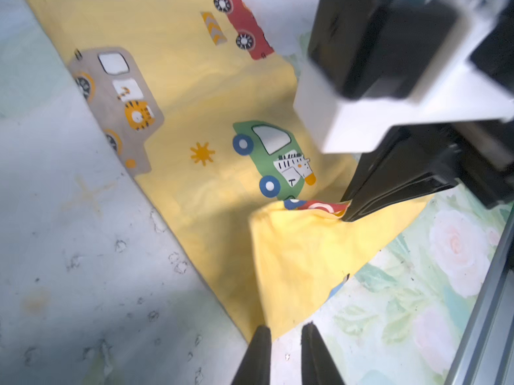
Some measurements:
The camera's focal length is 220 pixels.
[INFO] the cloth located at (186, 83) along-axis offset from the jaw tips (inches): 6
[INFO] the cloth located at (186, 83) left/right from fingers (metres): 0.09 left
